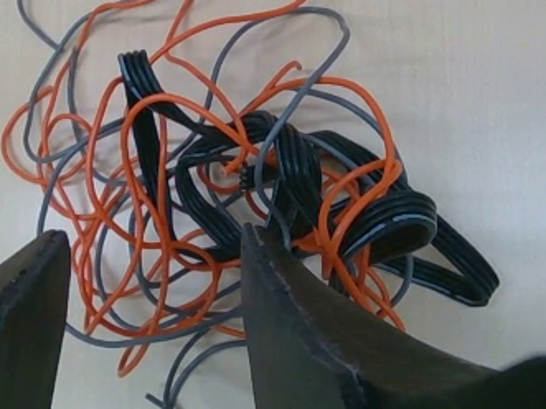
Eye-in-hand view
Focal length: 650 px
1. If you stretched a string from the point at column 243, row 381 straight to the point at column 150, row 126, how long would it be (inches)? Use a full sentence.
Going straight from the point at column 243, row 381 to the point at column 150, row 126 covers 3.5 in.
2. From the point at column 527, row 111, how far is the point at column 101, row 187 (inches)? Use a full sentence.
The vector from the point at column 527, row 111 to the point at column 101, row 187 has a length of 5.5 in.
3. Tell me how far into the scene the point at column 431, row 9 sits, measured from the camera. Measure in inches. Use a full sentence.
The picture puts the point at column 431, row 9 at a depth of 8.3 in.
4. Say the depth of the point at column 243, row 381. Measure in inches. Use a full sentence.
The range from the camera to the point at column 243, row 381 is 8.3 in.
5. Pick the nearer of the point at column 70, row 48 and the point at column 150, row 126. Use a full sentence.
Between the point at column 70, row 48 and the point at column 150, row 126, the lens is nearest to the point at column 150, row 126.
